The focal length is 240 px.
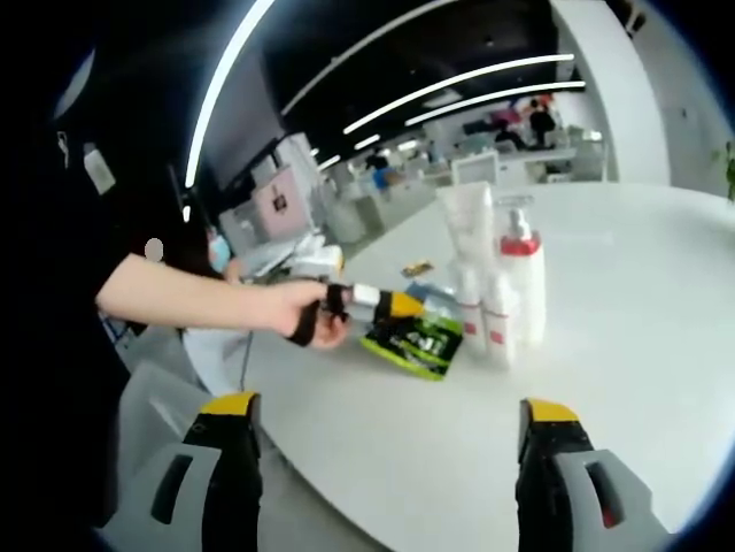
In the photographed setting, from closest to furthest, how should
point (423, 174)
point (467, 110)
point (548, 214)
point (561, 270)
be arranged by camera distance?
point (561, 270) < point (548, 214) < point (423, 174) < point (467, 110)

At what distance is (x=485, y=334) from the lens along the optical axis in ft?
0.74

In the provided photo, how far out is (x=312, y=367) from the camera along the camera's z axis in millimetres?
367

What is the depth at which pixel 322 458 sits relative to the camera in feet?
0.70

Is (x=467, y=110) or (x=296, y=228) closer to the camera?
(x=296, y=228)

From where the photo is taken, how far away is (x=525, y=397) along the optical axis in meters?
0.19

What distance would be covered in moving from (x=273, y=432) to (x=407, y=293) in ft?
0.90

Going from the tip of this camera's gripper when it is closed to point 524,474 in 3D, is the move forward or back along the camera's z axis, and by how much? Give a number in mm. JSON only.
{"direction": "back", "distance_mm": 68}

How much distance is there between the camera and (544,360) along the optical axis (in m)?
0.21

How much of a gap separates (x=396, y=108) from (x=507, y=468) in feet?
17.43

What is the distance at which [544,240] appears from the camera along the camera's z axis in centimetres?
42.5

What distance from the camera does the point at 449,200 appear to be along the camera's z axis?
22.9 cm

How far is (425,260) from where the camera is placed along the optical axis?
1.844 ft

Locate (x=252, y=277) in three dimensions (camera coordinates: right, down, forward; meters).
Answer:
(-0.372, -0.030, 0.623)

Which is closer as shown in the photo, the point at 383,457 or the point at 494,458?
the point at 494,458

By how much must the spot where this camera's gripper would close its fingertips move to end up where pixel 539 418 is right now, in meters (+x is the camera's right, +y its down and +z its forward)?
(0.055, 0.000, -0.050)

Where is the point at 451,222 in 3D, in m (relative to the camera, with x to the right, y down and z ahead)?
(0.072, -0.068, 0.240)

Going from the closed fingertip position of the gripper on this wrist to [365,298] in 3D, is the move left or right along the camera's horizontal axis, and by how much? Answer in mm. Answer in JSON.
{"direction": "left", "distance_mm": 32}

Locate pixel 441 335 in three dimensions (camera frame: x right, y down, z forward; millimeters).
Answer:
(77, 62, 309)

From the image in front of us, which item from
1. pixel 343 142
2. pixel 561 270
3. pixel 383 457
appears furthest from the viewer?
pixel 343 142

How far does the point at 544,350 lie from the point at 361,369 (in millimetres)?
239

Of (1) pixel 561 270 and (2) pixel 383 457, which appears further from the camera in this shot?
(1) pixel 561 270

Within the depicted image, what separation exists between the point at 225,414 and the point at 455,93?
17.031 feet

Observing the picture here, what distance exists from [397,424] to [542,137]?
4329 mm

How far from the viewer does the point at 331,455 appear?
0.701 ft

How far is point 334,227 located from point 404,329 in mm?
3668

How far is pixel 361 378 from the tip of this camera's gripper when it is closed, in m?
0.20
